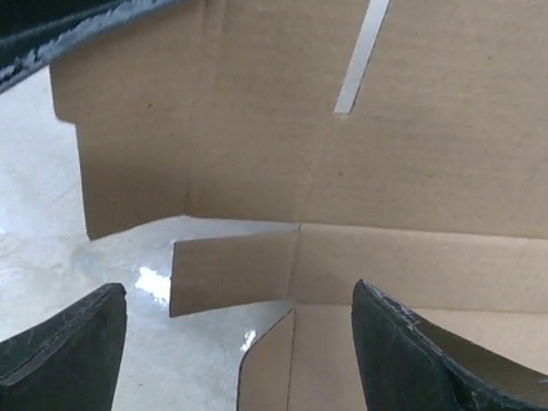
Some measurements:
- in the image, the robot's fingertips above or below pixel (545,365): above
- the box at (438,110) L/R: right
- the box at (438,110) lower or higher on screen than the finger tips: higher
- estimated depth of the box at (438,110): 0.122 m
